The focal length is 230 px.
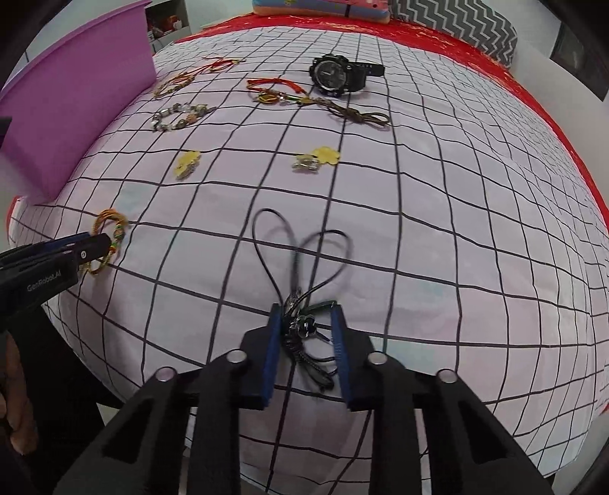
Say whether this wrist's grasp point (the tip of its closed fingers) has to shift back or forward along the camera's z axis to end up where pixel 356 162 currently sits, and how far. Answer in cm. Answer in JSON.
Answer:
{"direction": "forward", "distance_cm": 3.5}

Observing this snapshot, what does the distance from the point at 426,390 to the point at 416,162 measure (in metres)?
0.174

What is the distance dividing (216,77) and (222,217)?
0.268 meters

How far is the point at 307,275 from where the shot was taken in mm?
128

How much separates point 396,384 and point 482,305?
0.359ft

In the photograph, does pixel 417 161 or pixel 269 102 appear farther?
pixel 269 102

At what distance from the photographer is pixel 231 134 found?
0.182 m

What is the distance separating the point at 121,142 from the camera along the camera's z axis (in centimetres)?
18.7

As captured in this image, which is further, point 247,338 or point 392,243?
point 392,243

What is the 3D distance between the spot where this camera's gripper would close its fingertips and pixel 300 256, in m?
0.038

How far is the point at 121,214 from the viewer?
0.147 meters

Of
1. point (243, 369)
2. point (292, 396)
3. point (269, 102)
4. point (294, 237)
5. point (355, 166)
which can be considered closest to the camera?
point (243, 369)

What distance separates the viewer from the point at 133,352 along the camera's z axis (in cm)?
11.4

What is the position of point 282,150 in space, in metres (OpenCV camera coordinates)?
(-0.018, -0.085, 0.169)

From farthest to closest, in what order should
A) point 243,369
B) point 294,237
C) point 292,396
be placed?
point 294,237
point 292,396
point 243,369

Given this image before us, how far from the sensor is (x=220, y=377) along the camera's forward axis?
6.4 cm

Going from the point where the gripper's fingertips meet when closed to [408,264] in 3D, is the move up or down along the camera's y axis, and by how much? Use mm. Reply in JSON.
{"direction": "up", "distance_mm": 33}

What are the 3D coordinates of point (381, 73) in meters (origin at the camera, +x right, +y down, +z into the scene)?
(0.114, -0.281, 0.256)

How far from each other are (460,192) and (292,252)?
0.152 metres

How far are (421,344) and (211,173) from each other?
0.185 m

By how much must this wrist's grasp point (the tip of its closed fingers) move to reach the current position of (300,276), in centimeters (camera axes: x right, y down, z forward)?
(-0.4, -2.7, -0.1)

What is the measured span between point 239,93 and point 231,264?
0.737 feet

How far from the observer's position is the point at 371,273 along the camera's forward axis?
0.424 feet

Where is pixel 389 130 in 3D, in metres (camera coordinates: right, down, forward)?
(0.079, -0.122, 0.188)

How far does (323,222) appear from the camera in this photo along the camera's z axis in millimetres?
141

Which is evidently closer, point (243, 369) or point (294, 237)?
point (243, 369)

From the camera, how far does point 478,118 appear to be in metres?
0.227
